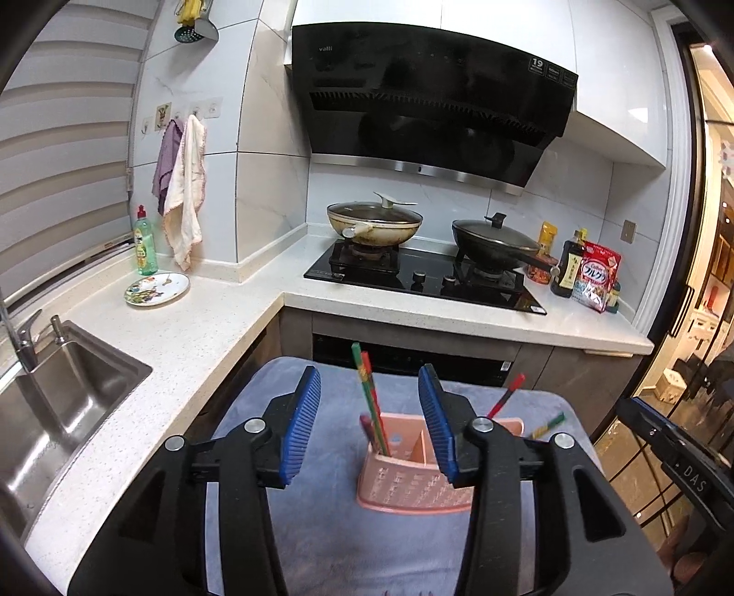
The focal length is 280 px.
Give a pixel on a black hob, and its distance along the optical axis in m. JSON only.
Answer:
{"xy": [427, 279], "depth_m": 0.884}

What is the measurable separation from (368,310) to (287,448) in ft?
2.092

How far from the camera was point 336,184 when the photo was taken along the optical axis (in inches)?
45.33

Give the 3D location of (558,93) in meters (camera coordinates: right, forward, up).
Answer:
(0.584, 0.541, 0.625)

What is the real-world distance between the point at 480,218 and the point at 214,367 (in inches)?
44.62

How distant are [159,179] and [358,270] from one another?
672 millimetres

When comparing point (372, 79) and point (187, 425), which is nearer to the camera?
point (187, 425)

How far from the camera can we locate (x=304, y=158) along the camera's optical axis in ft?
3.451

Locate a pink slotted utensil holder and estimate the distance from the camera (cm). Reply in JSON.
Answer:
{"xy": [415, 477], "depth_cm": 25.1}

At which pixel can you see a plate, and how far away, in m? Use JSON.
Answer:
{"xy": [157, 289], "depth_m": 0.618}

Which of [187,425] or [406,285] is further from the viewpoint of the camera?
[406,285]

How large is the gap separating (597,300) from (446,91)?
3.092ft

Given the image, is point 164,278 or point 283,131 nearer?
point 164,278

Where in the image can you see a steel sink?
(55, 403)

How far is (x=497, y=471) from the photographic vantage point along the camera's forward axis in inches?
2.26

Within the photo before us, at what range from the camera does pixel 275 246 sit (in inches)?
36.25

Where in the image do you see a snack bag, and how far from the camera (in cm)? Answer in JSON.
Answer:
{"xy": [597, 275], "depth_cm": 84.1}

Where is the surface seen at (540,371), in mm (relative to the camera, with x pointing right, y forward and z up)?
(540, 746, -233)

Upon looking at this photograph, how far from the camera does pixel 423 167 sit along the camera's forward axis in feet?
3.339

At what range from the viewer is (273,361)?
0.557 meters

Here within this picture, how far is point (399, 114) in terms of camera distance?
0.845m

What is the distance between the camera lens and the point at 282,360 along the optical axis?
1.843 ft

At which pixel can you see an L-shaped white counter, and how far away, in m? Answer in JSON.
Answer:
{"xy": [193, 330], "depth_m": 0.512}
